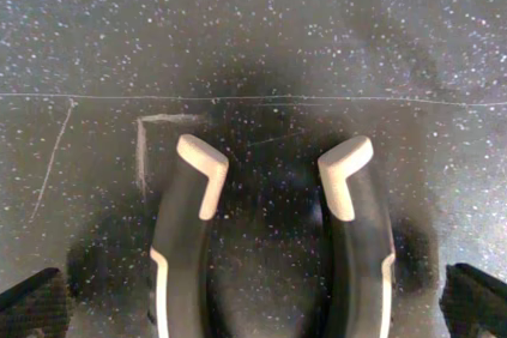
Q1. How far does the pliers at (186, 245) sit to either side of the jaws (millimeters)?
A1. It comes to 13 mm to the left.

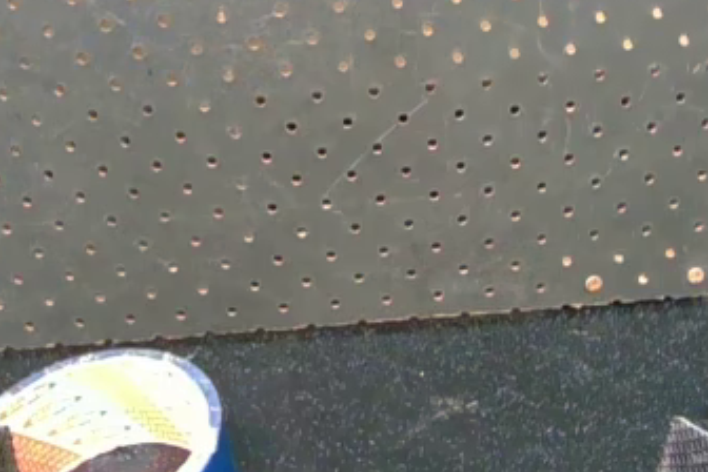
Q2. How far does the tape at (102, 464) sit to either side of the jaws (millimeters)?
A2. It comes to 102 mm to the left.

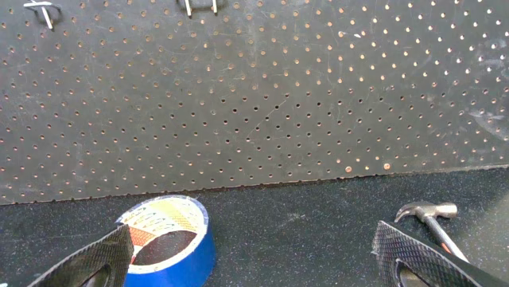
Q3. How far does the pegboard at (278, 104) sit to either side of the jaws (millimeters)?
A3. It comes to 26 mm to the right.

